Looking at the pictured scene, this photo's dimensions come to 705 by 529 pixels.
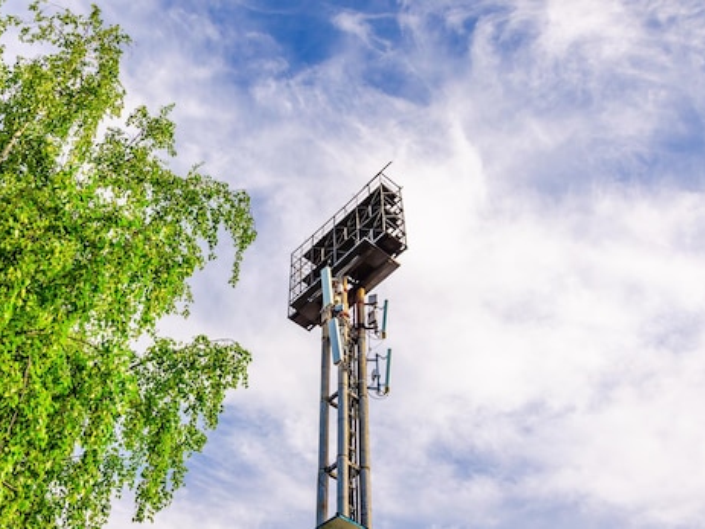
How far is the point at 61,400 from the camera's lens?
10.2 metres

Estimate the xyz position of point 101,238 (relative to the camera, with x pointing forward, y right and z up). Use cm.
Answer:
(1000, -367, 38)

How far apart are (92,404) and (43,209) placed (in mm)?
2963

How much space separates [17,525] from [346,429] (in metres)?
13.4

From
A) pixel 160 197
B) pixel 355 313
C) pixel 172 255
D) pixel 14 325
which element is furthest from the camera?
pixel 355 313

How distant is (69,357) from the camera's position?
34.7ft

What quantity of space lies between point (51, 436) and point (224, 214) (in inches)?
319

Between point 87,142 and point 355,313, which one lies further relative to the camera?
point 355,313

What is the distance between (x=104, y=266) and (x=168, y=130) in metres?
8.46

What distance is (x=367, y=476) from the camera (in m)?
21.4

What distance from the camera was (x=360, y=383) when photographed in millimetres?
24113

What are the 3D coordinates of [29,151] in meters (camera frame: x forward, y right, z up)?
(14.87, -7.02, 2.45)

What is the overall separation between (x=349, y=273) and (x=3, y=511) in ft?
64.0

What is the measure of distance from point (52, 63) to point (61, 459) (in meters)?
10.7

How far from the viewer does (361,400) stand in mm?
23504

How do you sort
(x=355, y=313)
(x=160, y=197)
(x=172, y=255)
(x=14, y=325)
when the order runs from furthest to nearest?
(x=355, y=313), (x=160, y=197), (x=172, y=255), (x=14, y=325)

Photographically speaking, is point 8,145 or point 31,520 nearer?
point 31,520

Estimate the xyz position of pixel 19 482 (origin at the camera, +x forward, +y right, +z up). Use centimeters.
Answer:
(941, -459, -300)

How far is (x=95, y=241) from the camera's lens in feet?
32.7

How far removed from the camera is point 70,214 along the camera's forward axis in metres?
9.84

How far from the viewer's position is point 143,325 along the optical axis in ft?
38.6

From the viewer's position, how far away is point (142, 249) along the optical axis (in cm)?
1057
